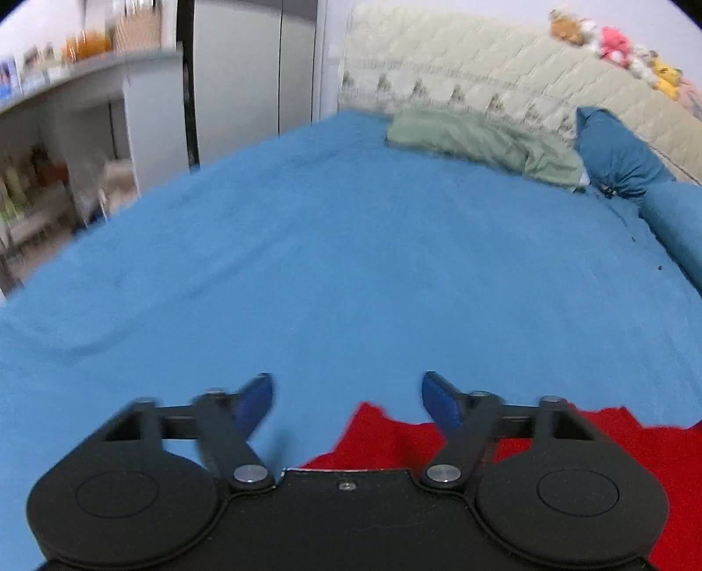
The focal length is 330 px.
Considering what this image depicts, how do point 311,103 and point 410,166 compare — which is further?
point 311,103

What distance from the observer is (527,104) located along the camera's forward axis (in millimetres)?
984

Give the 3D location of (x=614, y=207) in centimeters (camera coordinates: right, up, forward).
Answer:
(82.6, 30.2, 72.2)

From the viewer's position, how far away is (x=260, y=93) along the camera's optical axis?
100.9 cm

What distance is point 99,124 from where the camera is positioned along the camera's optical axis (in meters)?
0.633

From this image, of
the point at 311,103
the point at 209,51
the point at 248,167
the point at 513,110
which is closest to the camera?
the point at 248,167

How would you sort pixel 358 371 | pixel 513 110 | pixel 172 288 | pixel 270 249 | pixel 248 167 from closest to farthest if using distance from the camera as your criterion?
pixel 358 371 < pixel 172 288 < pixel 270 249 < pixel 248 167 < pixel 513 110

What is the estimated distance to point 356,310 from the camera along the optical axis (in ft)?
0.994

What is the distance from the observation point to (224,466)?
2.45 inches

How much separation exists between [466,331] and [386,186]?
0.369 metres

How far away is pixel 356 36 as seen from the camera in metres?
1.097

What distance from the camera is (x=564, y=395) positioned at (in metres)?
0.235

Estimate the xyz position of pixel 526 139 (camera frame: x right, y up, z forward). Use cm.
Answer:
(55.7, 51.4, 80.3)

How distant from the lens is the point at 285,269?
344mm

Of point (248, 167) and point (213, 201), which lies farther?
point (248, 167)

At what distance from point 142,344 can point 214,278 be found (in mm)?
107

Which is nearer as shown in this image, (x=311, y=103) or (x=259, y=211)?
(x=259, y=211)

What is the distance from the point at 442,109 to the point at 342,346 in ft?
3.447

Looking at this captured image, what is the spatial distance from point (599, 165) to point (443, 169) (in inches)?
29.32

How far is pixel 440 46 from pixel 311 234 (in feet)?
4.047

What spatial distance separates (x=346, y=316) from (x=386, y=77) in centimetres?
132.0

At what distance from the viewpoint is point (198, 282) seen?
0.315 meters

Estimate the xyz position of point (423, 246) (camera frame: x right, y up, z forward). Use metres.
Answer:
(0.098, 0.075, 0.406)
